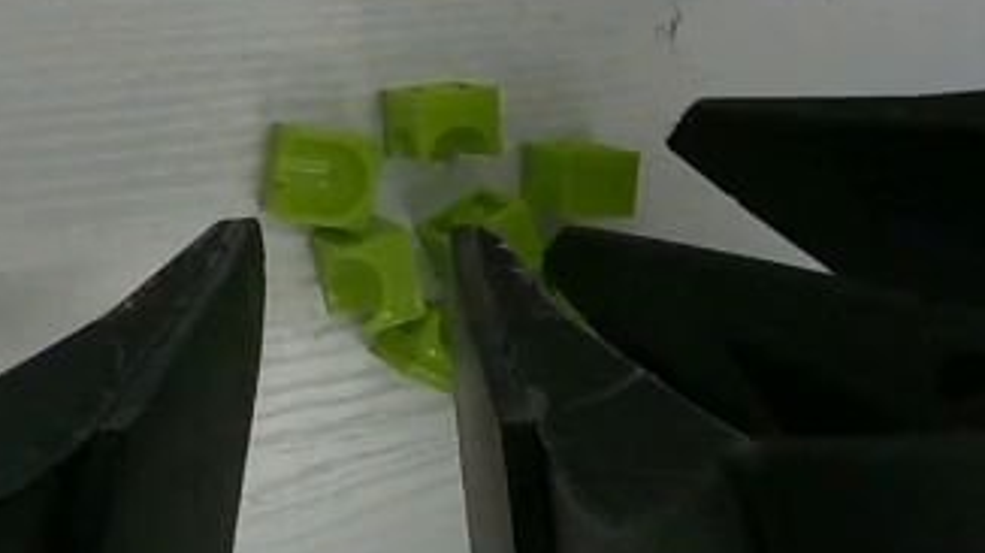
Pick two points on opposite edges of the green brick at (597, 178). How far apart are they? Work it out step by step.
True span ≈ 2.2 cm
Edge pixels: (524, 178), (639, 178)
Span in pixels = 639 − 524 = 115 px
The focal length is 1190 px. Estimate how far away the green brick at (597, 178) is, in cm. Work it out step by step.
Depth = focal length × true span ÷ span in pixels = 1190 × 2.2 ÷ 115 = 22.8 cm
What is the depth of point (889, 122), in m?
0.184
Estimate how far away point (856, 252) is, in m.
0.200
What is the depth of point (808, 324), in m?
0.152
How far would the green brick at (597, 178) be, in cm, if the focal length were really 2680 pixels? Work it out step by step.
Depth = focal length × true span ÷ span in pixels = 2680 × 2.2 ÷ 115 = 51.3 cm
